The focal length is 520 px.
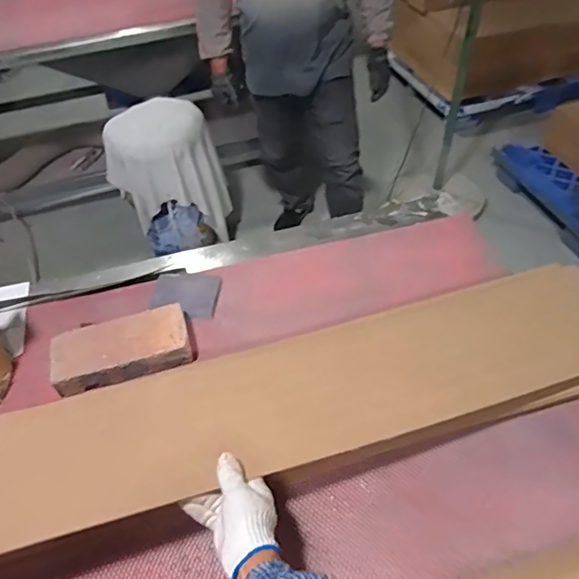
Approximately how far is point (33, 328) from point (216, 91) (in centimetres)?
101.2

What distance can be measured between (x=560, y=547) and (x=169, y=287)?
28.71 inches

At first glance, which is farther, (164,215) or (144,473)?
(164,215)

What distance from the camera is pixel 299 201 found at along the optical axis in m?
2.209

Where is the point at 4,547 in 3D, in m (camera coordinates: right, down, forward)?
(-0.303, 0.275, 0.529)

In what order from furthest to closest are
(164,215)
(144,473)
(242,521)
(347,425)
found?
(164,215), (347,425), (144,473), (242,521)

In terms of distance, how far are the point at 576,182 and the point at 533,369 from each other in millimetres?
1620

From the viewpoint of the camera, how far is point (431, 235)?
1.020 metres

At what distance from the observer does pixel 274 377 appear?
713mm

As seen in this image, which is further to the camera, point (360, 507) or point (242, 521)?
point (360, 507)

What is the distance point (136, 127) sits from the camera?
1742mm

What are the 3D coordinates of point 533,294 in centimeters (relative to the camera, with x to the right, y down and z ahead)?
(40.4, 1.0, 87.2)

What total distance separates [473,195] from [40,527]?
82.01 inches

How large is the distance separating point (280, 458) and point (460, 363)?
0.998 feet

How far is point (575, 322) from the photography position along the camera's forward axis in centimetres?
81.1

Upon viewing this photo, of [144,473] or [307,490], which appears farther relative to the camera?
[307,490]

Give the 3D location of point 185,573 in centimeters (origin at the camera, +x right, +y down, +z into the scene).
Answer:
(-13.1, 35.7, 62.9)

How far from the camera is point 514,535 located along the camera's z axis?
0.628 m

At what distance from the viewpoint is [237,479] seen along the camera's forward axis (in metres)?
0.574

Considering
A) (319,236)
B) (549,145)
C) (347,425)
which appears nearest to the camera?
(347,425)

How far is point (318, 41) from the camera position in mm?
1564

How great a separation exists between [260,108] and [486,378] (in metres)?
1.323

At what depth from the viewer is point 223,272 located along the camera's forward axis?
0.999m
